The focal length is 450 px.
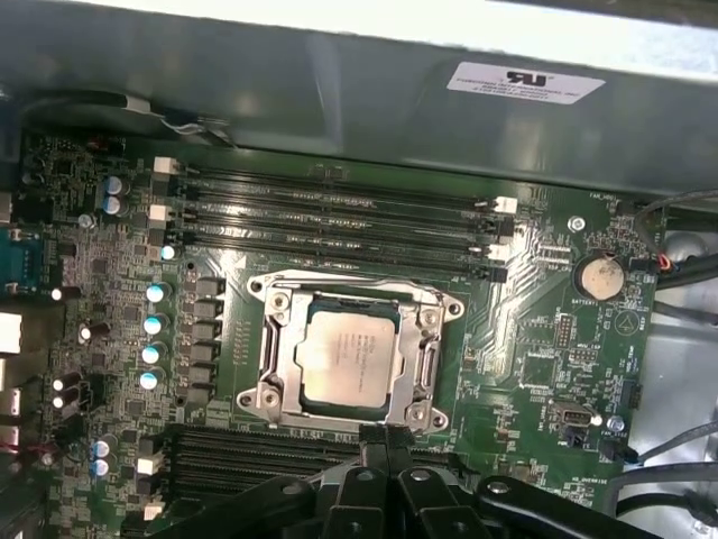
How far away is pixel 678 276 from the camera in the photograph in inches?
8.77

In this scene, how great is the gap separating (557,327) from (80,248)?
0.764 feet

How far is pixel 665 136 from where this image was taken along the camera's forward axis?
120mm

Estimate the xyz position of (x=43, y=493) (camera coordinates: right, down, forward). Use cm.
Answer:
(-15.8, 10.9, 22.0)

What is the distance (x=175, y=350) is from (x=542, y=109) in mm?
187

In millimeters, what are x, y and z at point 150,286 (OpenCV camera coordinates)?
(-96, 5, 203)

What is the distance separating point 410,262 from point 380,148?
0.056m

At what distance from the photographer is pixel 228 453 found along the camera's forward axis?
216 millimetres

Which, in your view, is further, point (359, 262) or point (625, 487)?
point (625, 487)

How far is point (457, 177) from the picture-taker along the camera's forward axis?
0.207 m

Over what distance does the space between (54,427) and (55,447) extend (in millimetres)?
13

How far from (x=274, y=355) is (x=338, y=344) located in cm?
3.1

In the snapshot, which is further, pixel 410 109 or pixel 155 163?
pixel 155 163

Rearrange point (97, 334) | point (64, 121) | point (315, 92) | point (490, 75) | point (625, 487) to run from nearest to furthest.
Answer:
point (490, 75) → point (315, 92) → point (64, 121) → point (97, 334) → point (625, 487)

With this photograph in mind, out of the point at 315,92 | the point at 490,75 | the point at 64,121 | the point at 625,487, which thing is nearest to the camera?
the point at 490,75

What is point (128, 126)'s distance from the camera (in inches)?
7.51

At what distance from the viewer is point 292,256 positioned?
0.210 meters

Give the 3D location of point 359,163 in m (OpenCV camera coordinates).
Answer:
(0.000, -0.051, 0.201)

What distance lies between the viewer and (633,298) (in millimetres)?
215

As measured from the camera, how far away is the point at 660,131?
4.60 inches

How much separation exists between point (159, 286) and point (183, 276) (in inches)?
0.47

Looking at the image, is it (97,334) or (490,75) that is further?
(97,334)

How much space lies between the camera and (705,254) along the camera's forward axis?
0.744 feet
